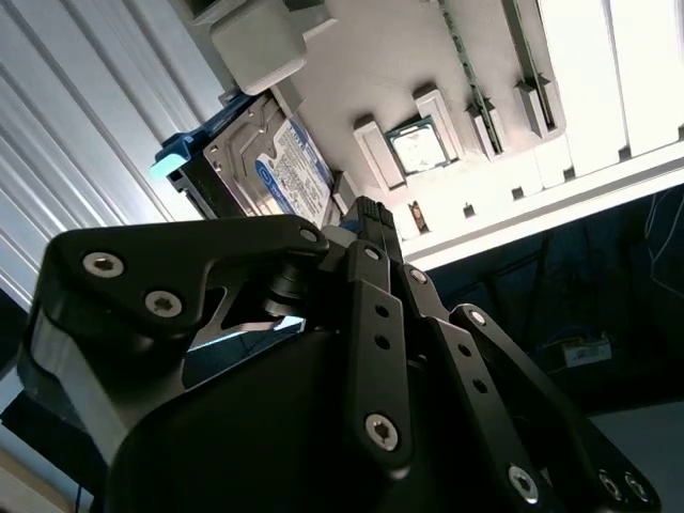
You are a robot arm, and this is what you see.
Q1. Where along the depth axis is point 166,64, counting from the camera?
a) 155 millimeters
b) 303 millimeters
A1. b

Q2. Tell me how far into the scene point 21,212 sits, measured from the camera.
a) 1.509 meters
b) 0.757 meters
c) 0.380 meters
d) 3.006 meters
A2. c

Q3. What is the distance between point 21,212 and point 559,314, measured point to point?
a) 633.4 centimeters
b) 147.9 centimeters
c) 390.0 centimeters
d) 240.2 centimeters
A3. b

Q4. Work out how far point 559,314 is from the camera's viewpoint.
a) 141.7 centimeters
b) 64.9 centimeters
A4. a

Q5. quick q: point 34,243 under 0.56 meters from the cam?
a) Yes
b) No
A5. a

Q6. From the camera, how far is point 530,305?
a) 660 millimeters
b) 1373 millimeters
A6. b

